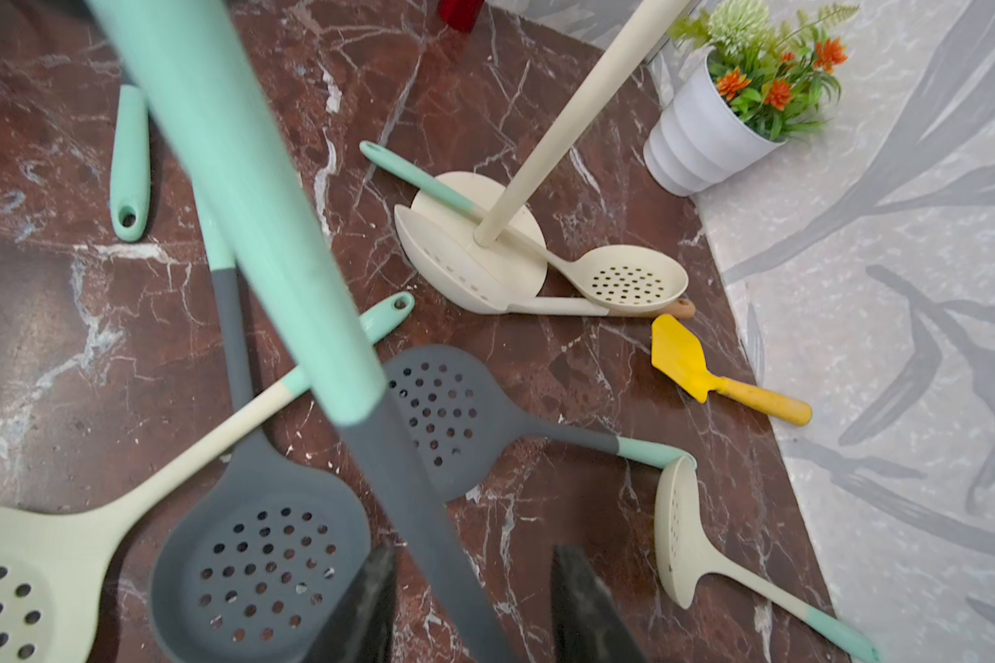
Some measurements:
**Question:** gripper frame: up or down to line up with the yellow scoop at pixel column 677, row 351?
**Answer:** Down.

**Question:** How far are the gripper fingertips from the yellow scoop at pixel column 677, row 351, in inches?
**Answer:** About 15 inches.

